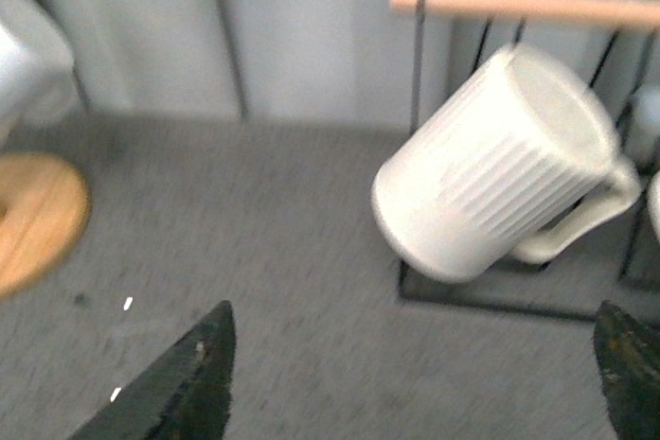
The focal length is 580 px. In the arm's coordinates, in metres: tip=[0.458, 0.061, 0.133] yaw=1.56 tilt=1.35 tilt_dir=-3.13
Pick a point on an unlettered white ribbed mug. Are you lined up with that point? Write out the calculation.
Unlettered white ribbed mug: at (495, 182)
Going straight down, the gripper lands: below the picture
Gap right in the picture ≈ 0.045 m
Gap up in the picture ≈ 0.128 m
Picture right, in the arm's axes = (cos(yaw), sin(yaw)) = (cos(1.56), sin(1.56)) = (0.011, 1.000)
Picture up, in the arm's axes = (-sin(yaw), cos(yaw)) = (-1.000, 0.011)
Move = gap right * picture right + gap up * picture up = 0.045 * (0.011, 1.000) + 0.128 * (-1.000, 0.011) = (-0.128, 0.046) m
Goal = tip + move = (0.458, 0.061) + (-0.128, 0.046) = (0.330, 0.107) m
Length of the move = sqrt((-0.128)^2 + 0.046^2) = 0.136 m
Lined up (within 0.02 m)? 0.136 >= 0.02, so no
